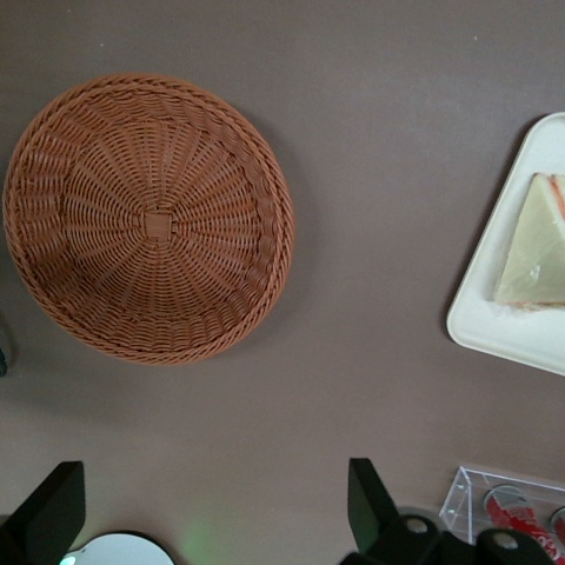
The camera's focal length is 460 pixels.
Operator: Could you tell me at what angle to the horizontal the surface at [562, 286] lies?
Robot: 79 degrees.
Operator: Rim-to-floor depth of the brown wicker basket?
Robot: 4.4cm.
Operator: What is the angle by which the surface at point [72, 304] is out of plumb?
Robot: 32 degrees.
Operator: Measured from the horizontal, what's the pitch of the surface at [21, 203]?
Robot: 57 degrees.
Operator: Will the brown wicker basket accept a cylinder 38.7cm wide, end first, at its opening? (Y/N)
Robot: N.
